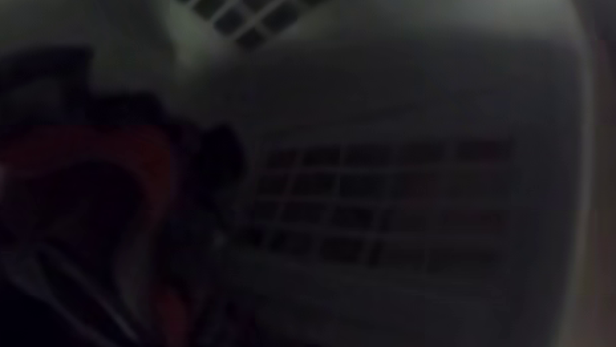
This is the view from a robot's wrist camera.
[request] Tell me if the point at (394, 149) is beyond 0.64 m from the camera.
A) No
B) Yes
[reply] A
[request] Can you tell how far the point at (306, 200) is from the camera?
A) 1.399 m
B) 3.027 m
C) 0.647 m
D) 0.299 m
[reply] D
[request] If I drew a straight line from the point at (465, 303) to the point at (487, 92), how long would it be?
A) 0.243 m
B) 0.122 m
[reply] B
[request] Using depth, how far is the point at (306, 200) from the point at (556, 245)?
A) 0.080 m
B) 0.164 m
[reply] B
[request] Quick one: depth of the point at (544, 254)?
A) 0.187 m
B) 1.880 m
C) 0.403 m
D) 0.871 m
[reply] A
